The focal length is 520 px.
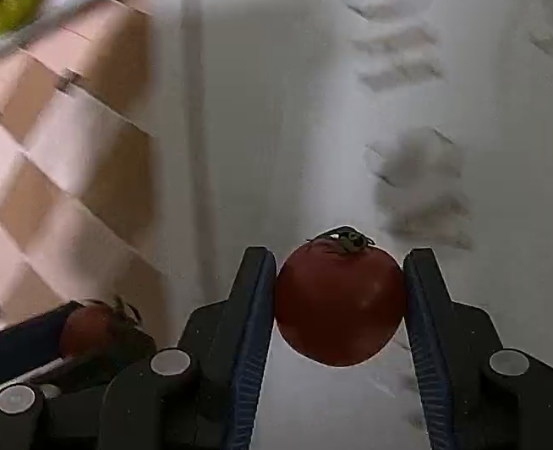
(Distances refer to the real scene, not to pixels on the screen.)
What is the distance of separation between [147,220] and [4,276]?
12.3cm

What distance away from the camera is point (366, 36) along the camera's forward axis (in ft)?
0.605

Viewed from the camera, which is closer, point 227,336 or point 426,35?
point 227,336

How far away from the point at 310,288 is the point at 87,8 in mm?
223

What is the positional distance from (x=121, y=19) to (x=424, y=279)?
21.2 centimetres

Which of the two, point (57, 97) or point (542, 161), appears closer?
point (542, 161)

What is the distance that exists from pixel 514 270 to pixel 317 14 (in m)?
0.122

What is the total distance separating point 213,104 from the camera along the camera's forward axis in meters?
0.215

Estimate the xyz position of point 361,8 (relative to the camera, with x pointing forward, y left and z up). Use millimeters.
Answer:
(185, -32, 82)

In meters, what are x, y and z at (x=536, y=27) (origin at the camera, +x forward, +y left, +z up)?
(0.155, -0.090, 0.066)

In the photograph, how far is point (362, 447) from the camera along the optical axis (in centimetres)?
18.2

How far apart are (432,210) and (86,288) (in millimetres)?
169

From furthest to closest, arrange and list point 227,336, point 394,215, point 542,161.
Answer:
point 394,215 > point 542,161 > point 227,336

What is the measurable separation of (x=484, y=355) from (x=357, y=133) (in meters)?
0.119

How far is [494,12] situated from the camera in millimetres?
162

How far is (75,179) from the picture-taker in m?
0.253

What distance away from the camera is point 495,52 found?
16.2 cm

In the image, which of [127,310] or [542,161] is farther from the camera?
[127,310]

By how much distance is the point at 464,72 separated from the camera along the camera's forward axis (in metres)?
0.167

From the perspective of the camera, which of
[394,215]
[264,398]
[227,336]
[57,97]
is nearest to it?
[227,336]

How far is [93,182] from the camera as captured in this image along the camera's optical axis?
24.7 centimetres

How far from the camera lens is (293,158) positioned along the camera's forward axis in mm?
197

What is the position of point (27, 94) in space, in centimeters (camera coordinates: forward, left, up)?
(27.9, 15.0, 7.1)
